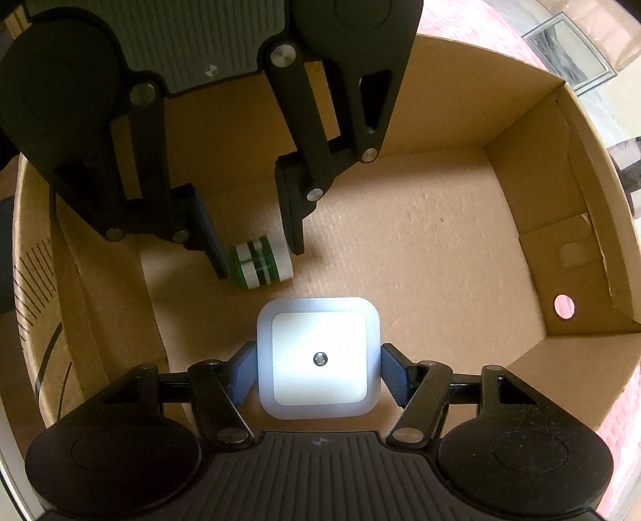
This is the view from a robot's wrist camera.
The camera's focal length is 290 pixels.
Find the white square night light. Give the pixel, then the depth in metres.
(x=319, y=359), 0.141m
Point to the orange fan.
I can't spot any orange fan.
